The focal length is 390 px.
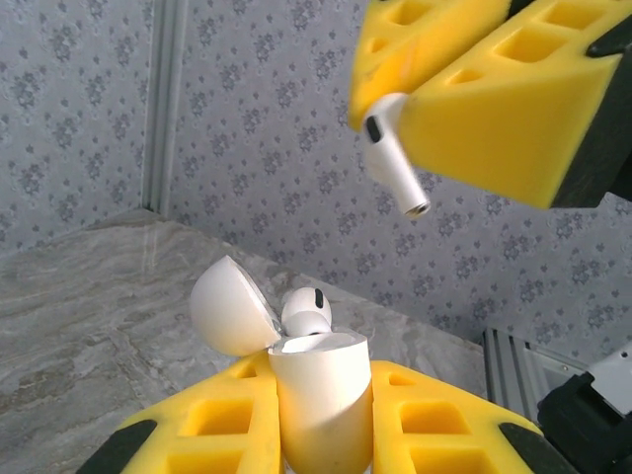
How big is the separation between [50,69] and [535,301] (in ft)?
2.798

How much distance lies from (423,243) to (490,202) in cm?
13.3

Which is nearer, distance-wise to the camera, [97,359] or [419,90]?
[419,90]

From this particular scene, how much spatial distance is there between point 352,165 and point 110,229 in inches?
17.69

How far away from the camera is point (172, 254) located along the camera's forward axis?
0.671 m

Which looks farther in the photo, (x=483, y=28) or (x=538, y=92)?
(x=483, y=28)

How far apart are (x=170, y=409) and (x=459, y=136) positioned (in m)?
0.077

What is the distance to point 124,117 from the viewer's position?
2.319ft

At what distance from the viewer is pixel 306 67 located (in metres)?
0.669

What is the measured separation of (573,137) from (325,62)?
644mm

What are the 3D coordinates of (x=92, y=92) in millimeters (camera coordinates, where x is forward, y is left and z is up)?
(624, 372, 236)

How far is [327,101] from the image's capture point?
0.678 m

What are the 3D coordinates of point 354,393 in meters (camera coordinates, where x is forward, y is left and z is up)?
(0.075, -0.006, -0.030)

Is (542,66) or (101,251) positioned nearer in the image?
(542,66)

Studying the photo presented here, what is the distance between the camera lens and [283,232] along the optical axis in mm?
789

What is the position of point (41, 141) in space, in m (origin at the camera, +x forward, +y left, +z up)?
(0.572, 0.416, 0.143)

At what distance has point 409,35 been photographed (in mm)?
95

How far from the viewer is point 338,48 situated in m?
0.643

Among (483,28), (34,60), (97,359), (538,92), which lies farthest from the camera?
(34,60)

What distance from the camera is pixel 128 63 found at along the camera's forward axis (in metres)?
0.672

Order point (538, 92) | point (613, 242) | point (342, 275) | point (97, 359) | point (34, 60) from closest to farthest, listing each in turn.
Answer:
point (538, 92)
point (97, 359)
point (34, 60)
point (613, 242)
point (342, 275)

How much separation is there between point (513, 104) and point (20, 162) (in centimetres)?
67.4

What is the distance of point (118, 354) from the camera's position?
0.454 m
